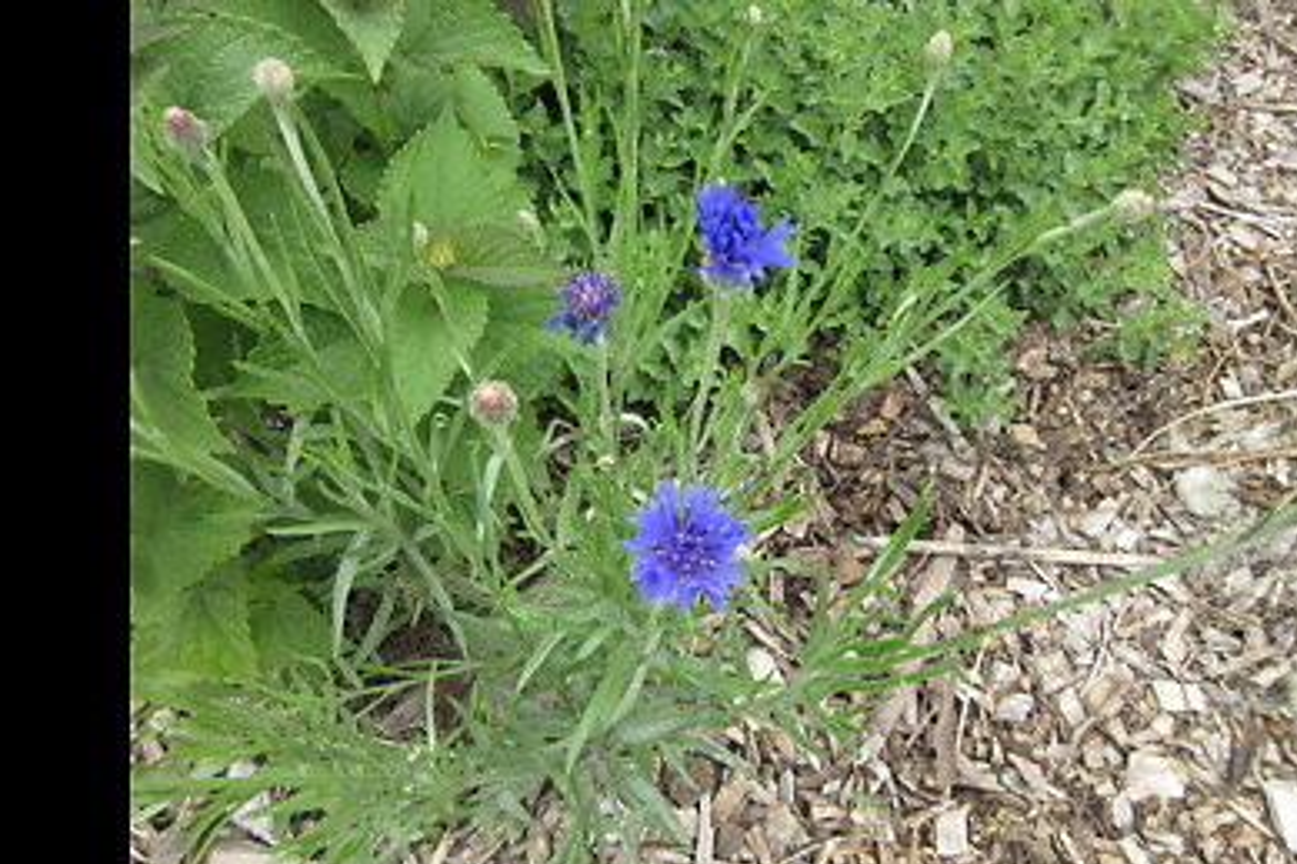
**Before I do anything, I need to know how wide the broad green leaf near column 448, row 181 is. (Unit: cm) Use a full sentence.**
The width across the broad green leaf near column 448, row 181 works out to 5cm.

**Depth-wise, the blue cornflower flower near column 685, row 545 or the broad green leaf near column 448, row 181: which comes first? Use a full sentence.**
When the blue cornflower flower near column 685, row 545 and the broad green leaf near column 448, row 181 are compared by distance to the camera, the closer is the blue cornflower flower.

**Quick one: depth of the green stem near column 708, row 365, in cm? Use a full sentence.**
From the lens, the green stem near column 708, row 365 is about 52cm away.

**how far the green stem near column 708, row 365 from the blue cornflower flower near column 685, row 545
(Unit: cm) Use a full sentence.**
As the crow flies, the green stem near column 708, row 365 to the blue cornflower flower near column 685, row 545 is 8cm.

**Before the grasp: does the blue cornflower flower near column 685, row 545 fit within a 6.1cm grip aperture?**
yes

